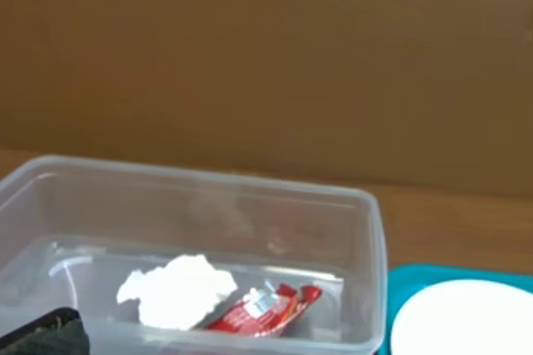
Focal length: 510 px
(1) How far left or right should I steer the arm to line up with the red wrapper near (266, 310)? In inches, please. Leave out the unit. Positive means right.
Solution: -2.3
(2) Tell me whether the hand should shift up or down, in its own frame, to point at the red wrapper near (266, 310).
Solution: down
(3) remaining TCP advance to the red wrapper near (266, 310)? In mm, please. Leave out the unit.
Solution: 269
